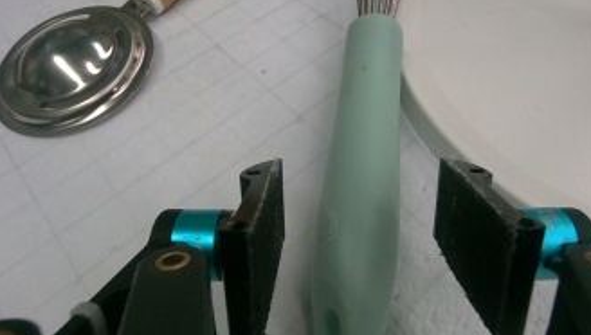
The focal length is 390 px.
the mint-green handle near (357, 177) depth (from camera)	9.0 cm.
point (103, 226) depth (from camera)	14.2 cm.
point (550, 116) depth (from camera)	13.3 cm.
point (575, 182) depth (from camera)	11.9 cm.
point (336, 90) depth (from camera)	16.3 cm.
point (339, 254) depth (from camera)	8.2 cm.
